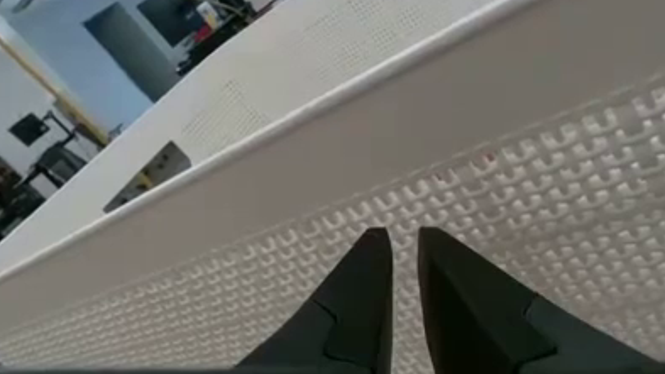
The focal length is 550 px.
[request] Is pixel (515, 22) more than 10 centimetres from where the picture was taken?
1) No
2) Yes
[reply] 1
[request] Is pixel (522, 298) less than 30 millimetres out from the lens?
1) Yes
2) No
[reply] 2
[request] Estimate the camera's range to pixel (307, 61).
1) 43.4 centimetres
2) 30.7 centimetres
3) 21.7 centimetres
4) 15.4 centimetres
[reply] 1
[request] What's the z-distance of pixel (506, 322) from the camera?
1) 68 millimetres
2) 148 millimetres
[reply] 1
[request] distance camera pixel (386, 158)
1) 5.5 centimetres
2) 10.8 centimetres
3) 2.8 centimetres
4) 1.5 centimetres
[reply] 2
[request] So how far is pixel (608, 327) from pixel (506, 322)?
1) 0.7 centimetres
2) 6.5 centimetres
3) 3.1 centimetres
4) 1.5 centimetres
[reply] 2
